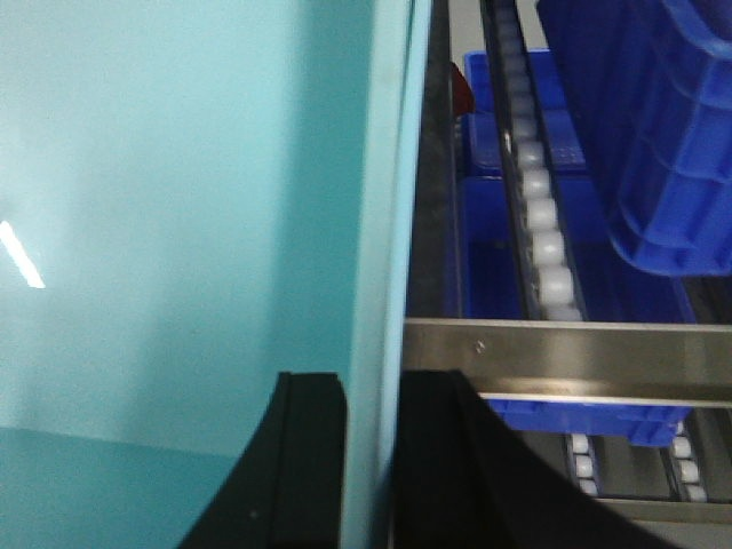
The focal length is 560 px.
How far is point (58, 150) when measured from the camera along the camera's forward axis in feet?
0.724

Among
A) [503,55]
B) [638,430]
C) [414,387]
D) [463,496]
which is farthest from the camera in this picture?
[638,430]

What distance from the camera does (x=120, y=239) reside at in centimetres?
22.2

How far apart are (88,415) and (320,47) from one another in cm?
16.7

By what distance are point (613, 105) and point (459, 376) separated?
39.5 cm

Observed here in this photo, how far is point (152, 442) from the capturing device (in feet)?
0.719

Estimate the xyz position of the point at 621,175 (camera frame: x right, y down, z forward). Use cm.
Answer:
(19.0, -5.9, 42.3)

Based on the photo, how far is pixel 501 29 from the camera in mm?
660

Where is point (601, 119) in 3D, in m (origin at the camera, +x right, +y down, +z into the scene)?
(0.192, -0.111, 0.466)

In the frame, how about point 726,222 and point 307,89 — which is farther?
point 726,222

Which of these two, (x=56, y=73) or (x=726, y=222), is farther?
(x=726, y=222)

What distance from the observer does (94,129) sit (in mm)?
220

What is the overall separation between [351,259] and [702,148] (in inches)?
9.55

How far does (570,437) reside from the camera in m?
0.894

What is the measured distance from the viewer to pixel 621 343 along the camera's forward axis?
379mm

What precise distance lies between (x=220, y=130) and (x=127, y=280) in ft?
0.226

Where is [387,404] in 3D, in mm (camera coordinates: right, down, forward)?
(3, 23, 89)

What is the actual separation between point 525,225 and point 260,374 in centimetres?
30.5

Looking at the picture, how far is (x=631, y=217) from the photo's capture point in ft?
1.353

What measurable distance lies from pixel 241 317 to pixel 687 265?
338 millimetres

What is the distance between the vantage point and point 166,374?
0.219 meters

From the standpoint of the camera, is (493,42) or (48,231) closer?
(48,231)

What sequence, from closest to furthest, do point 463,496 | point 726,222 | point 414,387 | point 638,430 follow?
point 463,496
point 414,387
point 726,222
point 638,430
